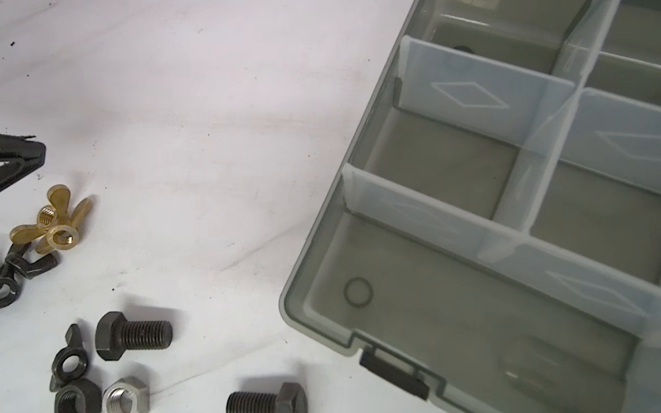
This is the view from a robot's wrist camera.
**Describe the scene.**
A grey plastic organizer with translucent dividers sits on the right of a pale surface. Loose bolts, nuts and wing nuts in dark, silver and brass colours lie to the left and along the bottom. The tip of a black gripper finger shows at the left edge.

**Tell me the distance from the camera to the black nut at pixel x=79, y=401. Give it in m. Reply in plain English.**
Maybe 0.196 m.

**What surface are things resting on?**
They are resting on a whitish surface with faint grey streaks.

**Let me know whether the surface at x=496, y=131 is farther from the camera than 0.5 m. (Y/N)**
N

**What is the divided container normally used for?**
It is normally used for sorting and storing small parts in separate compartments.

**How far away does the surface at x=106, y=358 sit from the point where this was shot, in m? Reply in plain English.**
I'd say 0.196 m.

**Range to the surface at x=146, y=6, in m? Reply in plain English.**
Close to 0.282 m.

